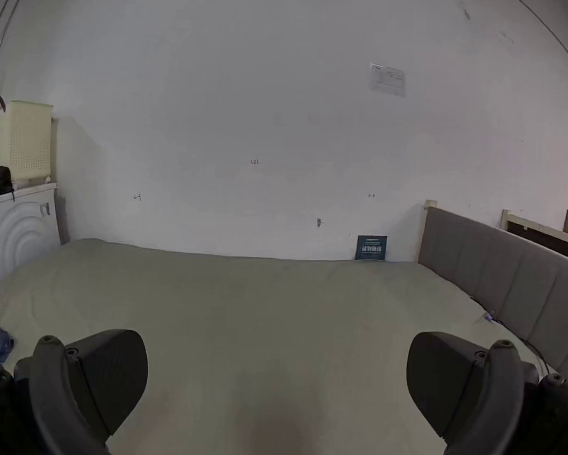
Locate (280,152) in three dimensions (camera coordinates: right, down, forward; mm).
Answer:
(-14, -358, 1076)

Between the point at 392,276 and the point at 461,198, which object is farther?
the point at 461,198

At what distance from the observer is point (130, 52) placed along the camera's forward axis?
0.866 metres

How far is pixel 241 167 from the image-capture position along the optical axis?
1.083 meters

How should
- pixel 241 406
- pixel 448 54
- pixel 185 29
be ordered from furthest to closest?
pixel 448 54 > pixel 185 29 > pixel 241 406

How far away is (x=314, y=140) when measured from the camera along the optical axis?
1071 millimetres

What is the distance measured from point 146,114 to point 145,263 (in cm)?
75.2

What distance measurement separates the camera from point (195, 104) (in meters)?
0.989

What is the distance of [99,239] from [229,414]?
129.7 cm

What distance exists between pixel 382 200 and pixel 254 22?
1154 mm

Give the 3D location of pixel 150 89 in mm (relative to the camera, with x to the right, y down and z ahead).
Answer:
(-693, -709, 945)

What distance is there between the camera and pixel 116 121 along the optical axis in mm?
973

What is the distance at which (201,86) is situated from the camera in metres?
0.965

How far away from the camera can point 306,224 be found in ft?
3.839

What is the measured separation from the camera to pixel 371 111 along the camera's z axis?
104.3cm

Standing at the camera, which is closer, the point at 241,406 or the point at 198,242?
the point at 241,406

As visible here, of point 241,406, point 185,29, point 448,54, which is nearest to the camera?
point 241,406

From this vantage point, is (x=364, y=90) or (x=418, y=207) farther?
(x=418, y=207)

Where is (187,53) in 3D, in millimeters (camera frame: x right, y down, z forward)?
(-492, -880, 908)

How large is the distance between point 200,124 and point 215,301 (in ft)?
2.677

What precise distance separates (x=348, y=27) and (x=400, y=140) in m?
0.682

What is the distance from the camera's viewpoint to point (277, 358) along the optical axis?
50.8 cm

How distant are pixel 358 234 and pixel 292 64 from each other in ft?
3.074
